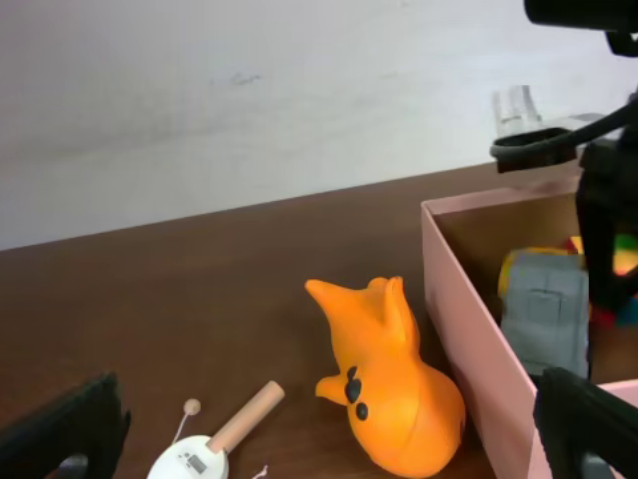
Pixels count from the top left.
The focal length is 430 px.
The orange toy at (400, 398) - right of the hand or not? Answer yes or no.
Yes.
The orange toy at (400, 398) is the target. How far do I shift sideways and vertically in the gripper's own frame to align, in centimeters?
Right 3.5 cm, down 9.9 cm.
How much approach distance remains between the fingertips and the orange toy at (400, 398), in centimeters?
9.4 cm.
